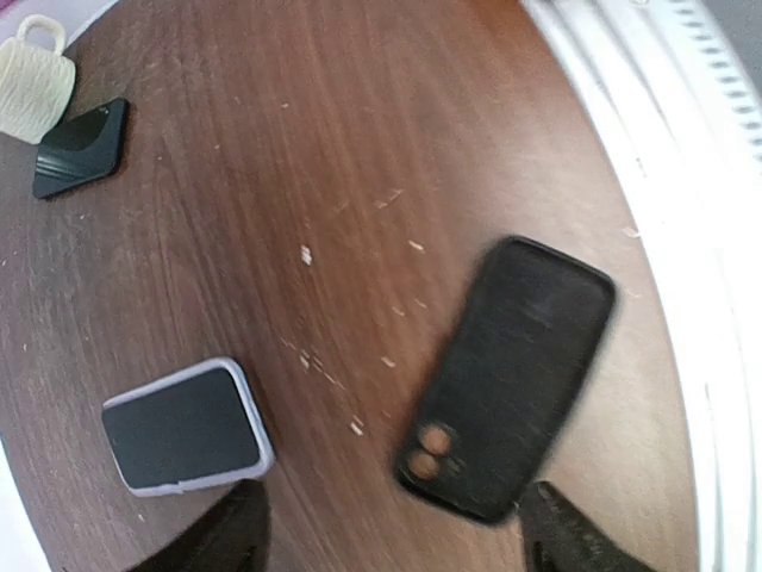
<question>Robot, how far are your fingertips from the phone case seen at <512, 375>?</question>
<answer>approx 12.6 cm</answer>
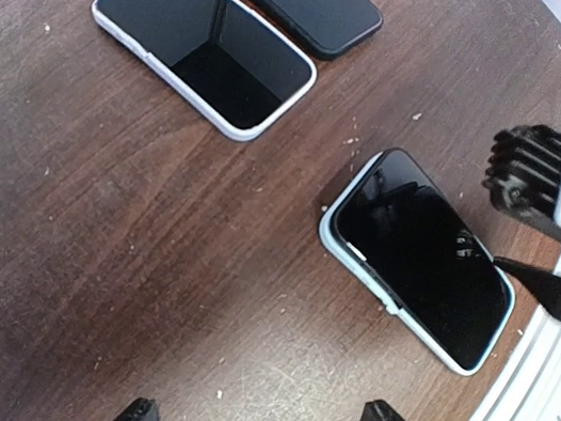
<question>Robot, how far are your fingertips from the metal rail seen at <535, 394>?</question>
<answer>approx 27.3 cm</answer>
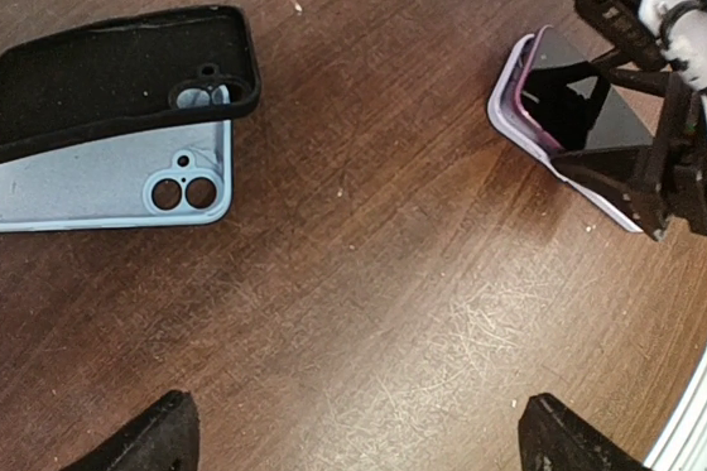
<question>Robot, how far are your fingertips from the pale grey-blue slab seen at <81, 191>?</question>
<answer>approx 17.8 cm</answer>
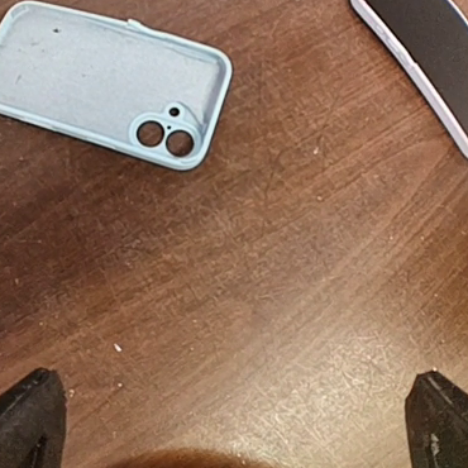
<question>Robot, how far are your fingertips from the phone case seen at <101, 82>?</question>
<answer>approx 19.9 cm</answer>
